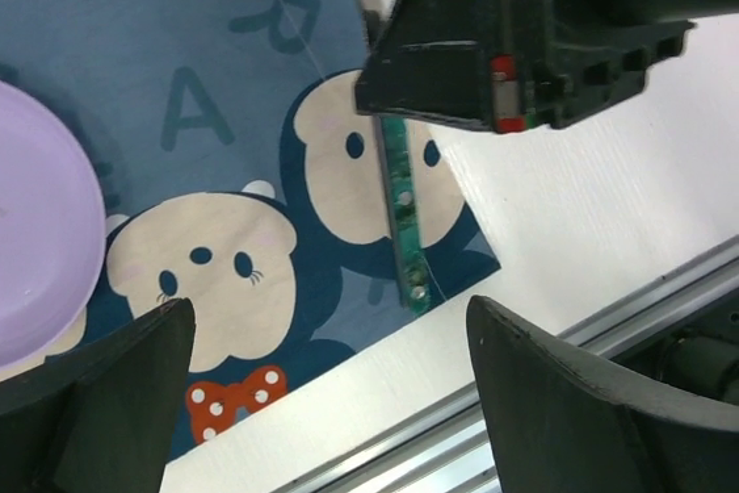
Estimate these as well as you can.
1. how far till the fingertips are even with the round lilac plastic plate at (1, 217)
Something like 0.158 m.
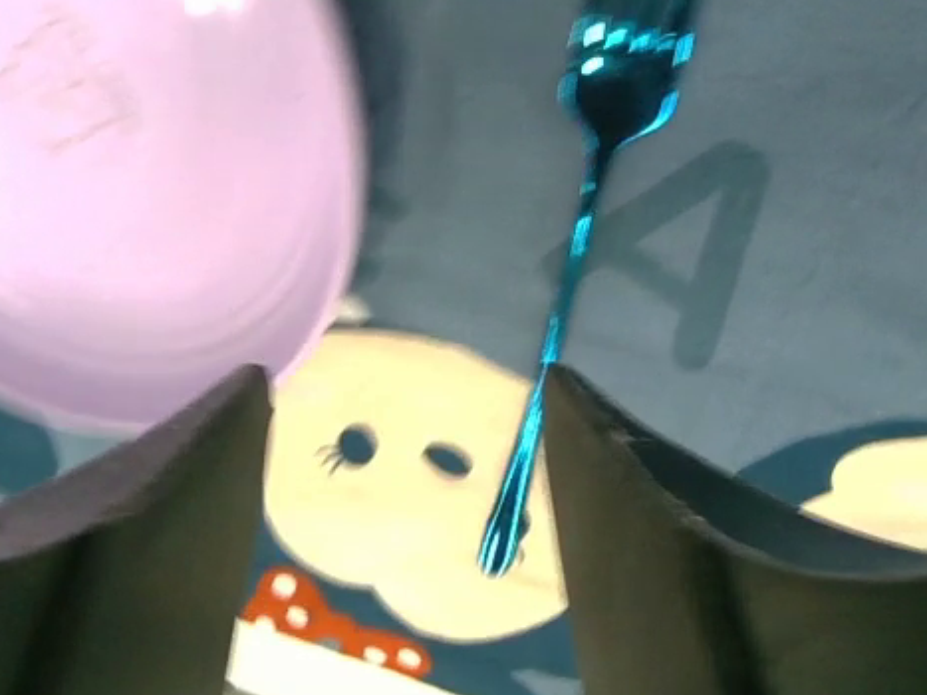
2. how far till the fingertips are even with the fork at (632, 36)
Something like 0.067 m.
